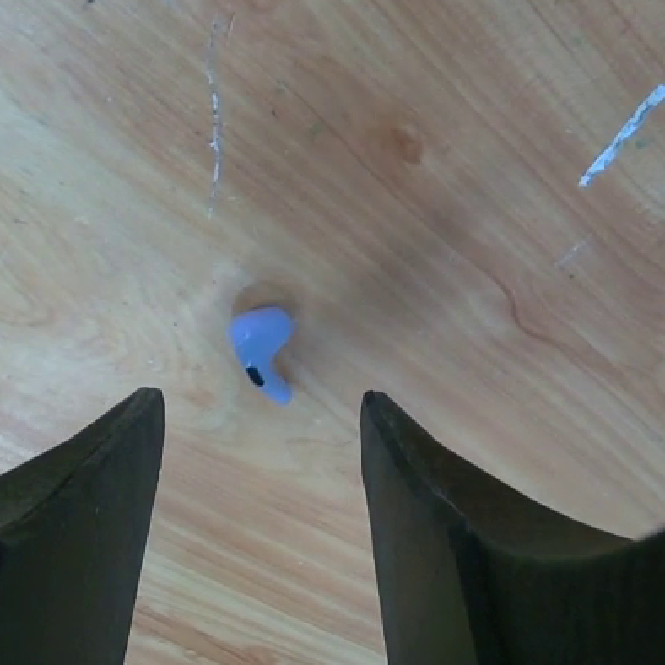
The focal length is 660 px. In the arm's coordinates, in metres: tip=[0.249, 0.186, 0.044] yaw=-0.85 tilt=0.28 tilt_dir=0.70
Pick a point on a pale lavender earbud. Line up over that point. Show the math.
Pale lavender earbud: at (262, 333)
Where the gripper would land: (263, 338)
Gap right in the picture: about -0.001 m
Gap up in the picture: about 0.002 m
Picture right, in the arm's axes = (cos(yaw), sin(yaw)) = (cos(-0.85), sin(-0.85)) = (0.660, -0.751)
Picture up, in the arm's axes = (-sin(yaw), cos(yaw)) = (0.751, 0.660)
Move = gap right * picture right + gap up * picture up = -0.001 * (0.660, -0.751) + 0.002 * (0.751, 0.660) = (0.001, 0.002) m
Goal = tip + move = (0.249, 0.186) + (0.001, 0.002) = (0.250, 0.188) m
Distance to move = sqrt(0.001^2 + 0.002^2) = 0.002 m
Lined up before moving (within 0.02 m)? 0.002 < 0.02, so yes
